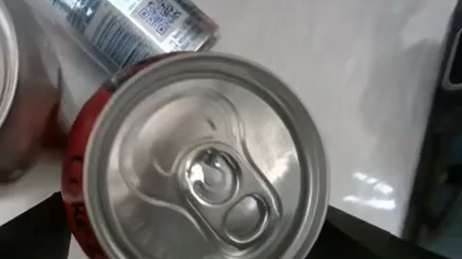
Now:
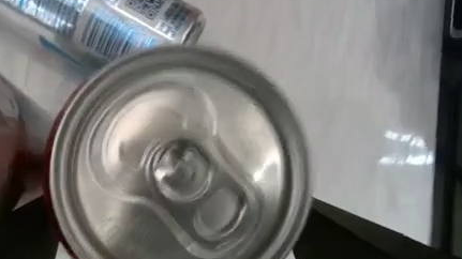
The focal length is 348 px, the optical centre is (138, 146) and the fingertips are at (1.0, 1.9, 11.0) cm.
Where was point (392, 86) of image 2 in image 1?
[376, 129]
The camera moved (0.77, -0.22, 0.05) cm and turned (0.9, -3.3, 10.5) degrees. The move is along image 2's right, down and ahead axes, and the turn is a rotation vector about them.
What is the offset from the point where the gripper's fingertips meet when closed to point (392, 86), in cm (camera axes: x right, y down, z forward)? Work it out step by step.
In image 1: (376, 129)
Lens distortion: small
Without the rotation = (376, 129) rotated by (-0.9, 3.3, -10.5) degrees = (399, 87)
Parallax in x = 399 - 392 = 7 px, too small to triangulate
Depth by eye: about 20.0 cm
Right of the camera: about 14.8 cm
Down from the camera: about -3.5 cm
From the fingertips = (right, down, depth) - fingertips = (14.8, -3.5, 20.0) - (1.0, 1.9, 11.0) = (13.8, -5.4, 9.0) cm
Between the fingers? no
